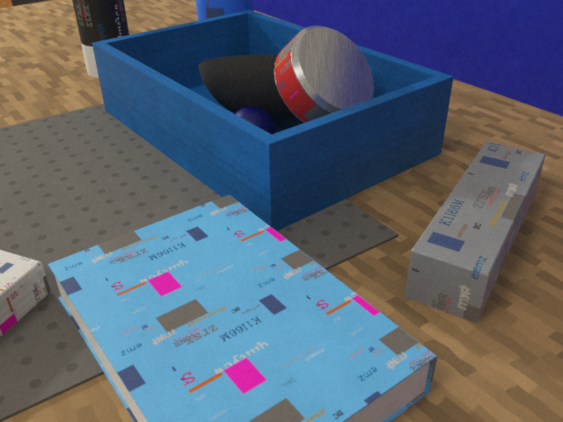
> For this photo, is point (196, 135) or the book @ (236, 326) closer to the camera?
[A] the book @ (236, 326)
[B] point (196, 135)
[A] the book @ (236, 326)
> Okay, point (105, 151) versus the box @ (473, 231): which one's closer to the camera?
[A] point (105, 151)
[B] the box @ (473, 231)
[B] the box @ (473, 231)
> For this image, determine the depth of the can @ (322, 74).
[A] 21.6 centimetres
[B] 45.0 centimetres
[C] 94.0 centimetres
[B] 45.0 centimetres
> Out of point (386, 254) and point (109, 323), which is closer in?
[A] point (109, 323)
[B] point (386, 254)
[A] point (109, 323)
